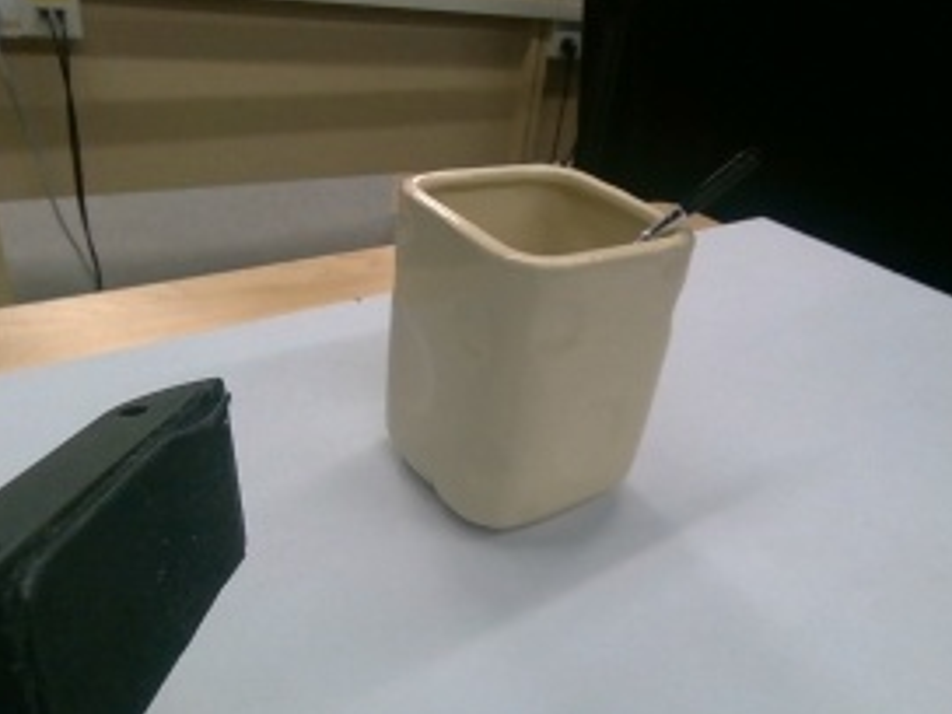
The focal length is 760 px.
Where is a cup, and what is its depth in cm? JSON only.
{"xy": [530, 337], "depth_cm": 22.5}
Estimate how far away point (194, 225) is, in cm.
214.4
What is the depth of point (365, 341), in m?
0.378
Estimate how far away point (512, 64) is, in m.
1.771
